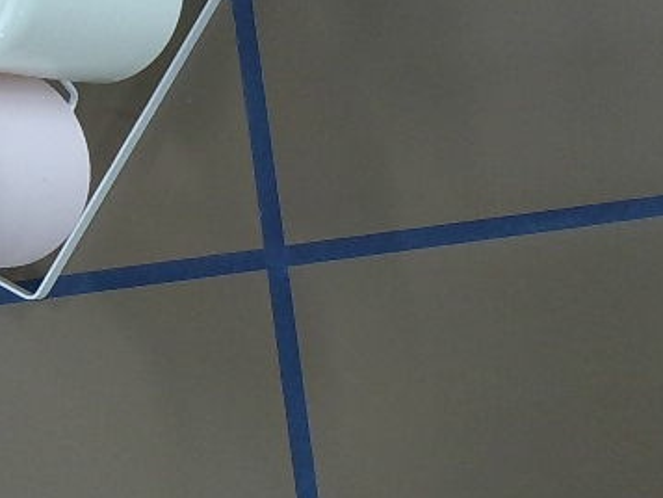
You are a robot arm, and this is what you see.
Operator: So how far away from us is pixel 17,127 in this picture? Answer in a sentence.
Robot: The distance between the camera and pixel 17,127 comes out to 27.8 cm.
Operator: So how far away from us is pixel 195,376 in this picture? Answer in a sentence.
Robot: The distance between the camera and pixel 195,376 comes out to 40.5 cm.
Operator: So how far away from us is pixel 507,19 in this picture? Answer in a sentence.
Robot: The distance between the camera and pixel 507,19 comes out to 41.5 cm.
